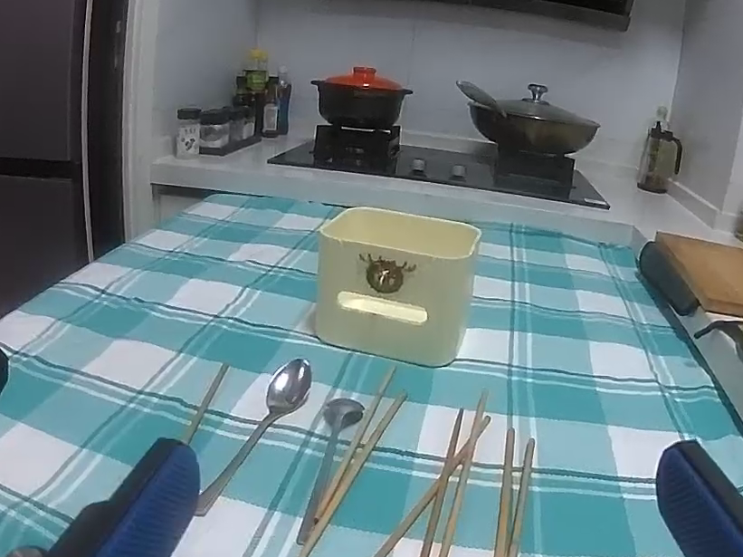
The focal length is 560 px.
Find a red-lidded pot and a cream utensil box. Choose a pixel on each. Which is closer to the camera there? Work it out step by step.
Red-lidded pot: pixel (361, 98), depth ≈ 123.9 cm
Cream utensil box: pixel (396, 277), depth ≈ 55.2 cm
Compare the depths: 55.2 < 123.9
Answer: cream utensil box
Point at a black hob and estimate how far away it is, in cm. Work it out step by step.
Location: (356, 150)
Edges: (309, 142), (588, 180)
Span in pixels = sqrt((588 - 309)^2 + (180 - 142)^2) = 282 px
Physical span ≈ 70.2 cm
Distance = focal length * physical span / span in pixels = 560 * 70.2 / 282 = 139.4 cm
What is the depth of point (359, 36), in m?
1.499
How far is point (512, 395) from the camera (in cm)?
54.8
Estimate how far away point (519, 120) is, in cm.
116.4
